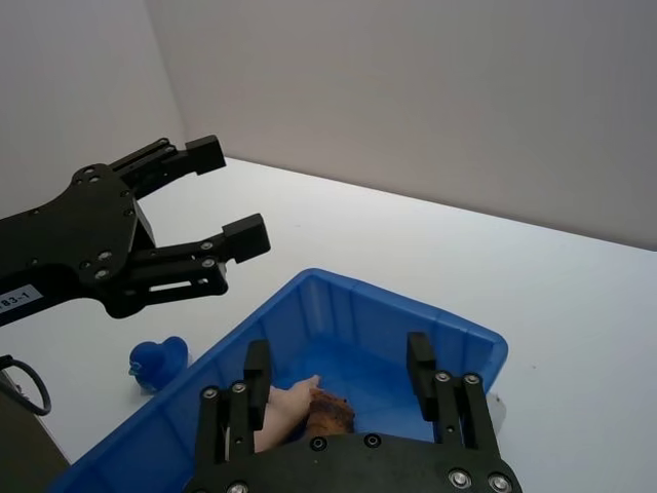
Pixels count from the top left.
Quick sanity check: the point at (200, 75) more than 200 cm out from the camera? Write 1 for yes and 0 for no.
0
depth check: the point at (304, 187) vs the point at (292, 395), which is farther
The point at (304, 187)
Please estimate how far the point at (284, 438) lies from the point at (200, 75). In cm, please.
67.0 cm
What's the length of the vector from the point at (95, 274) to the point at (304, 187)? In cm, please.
50.2 cm
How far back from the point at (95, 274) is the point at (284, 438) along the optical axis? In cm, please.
11.9 cm
